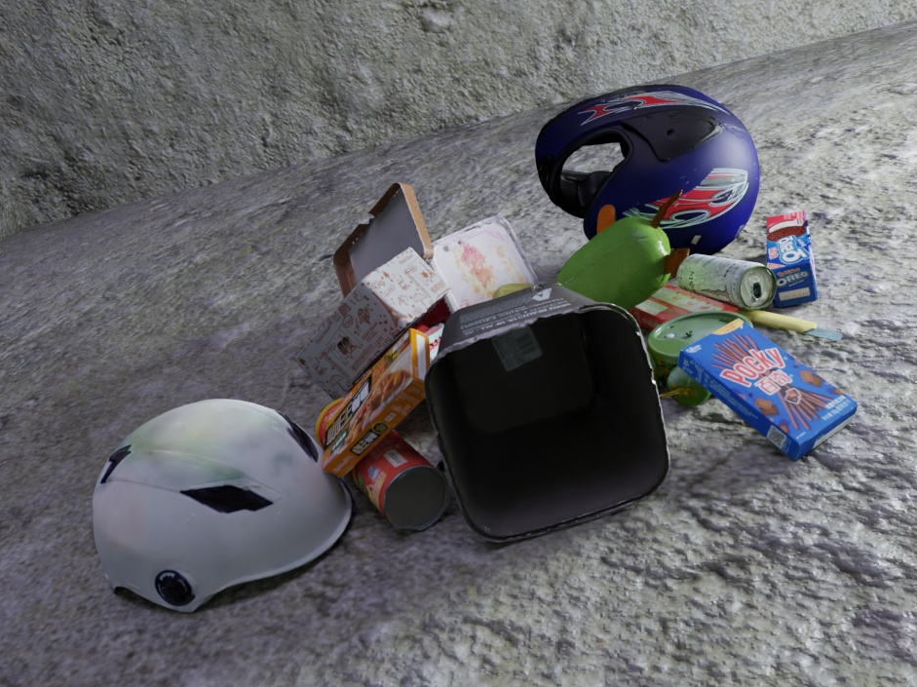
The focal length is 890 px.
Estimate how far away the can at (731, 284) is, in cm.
114.6
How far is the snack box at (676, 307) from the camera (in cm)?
114.7
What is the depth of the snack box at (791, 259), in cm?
119.2
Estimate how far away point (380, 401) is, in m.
0.865
